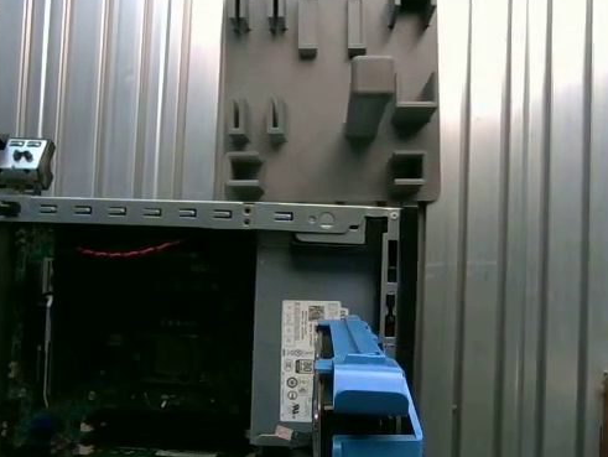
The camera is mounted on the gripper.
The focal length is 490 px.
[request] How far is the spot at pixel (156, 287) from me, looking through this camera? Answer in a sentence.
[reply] From the lens, the spot at pixel (156, 287) is about 46.2 centimetres away.
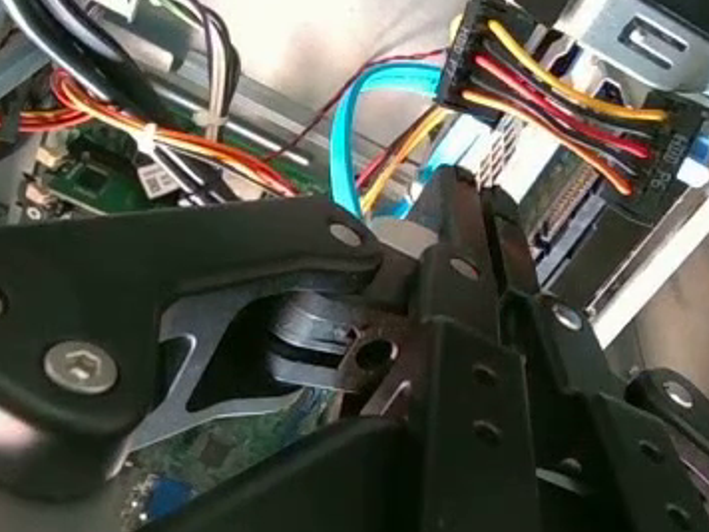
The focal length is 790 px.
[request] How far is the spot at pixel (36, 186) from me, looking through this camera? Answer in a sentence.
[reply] From the lens, the spot at pixel (36, 186) is about 34.9 centimetres away.
